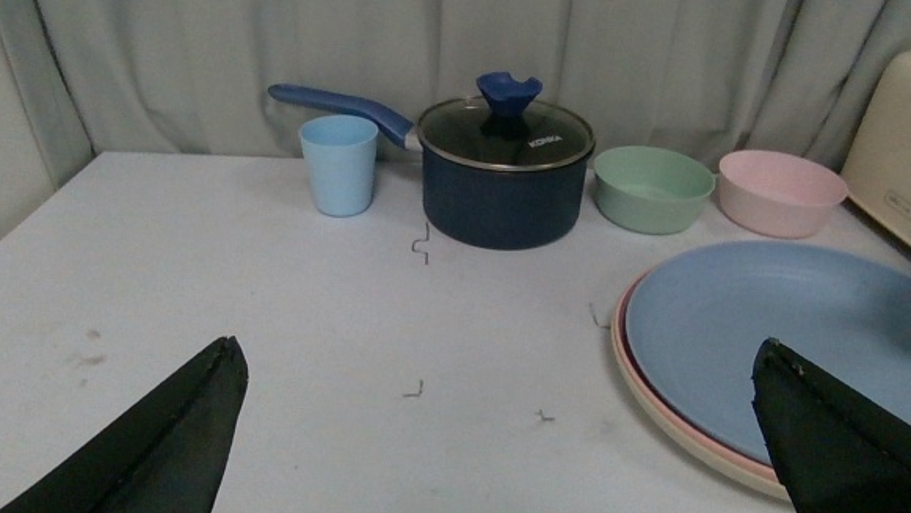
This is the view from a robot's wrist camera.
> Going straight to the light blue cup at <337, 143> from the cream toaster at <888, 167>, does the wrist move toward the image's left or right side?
left
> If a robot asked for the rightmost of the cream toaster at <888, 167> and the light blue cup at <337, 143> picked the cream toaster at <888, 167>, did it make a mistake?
no
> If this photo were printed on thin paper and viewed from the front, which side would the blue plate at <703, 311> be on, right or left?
right
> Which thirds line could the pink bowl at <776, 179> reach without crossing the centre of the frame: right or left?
right
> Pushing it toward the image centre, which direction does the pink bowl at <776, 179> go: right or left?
left
